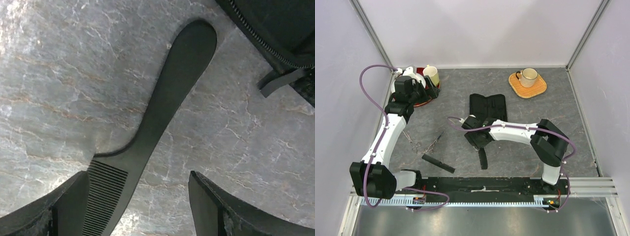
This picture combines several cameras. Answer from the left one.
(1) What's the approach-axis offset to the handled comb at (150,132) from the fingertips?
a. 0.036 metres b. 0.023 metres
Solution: b
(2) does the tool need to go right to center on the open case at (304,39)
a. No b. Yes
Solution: b
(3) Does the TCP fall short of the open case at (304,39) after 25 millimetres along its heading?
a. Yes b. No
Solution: a
